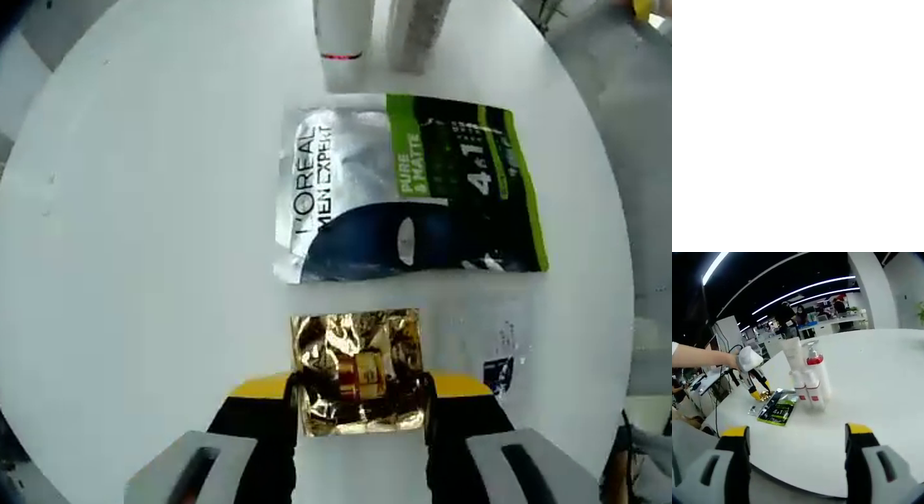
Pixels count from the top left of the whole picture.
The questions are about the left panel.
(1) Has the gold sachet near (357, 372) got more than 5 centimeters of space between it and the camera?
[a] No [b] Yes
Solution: [b] Yes
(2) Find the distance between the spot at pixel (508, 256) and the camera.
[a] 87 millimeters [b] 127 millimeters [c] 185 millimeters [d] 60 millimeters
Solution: [b] 127 millimeters
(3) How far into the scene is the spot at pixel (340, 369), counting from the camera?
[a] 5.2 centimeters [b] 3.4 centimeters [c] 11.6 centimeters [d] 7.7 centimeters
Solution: [c] 11.6 centimeters
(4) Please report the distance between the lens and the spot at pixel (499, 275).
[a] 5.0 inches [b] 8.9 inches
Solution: [a] 5.0 inches
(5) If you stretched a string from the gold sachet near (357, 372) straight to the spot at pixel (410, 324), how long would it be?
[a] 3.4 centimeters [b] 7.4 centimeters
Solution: [a] 3.4 centimeters
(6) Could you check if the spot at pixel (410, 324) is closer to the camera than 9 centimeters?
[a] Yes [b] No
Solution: [b] No
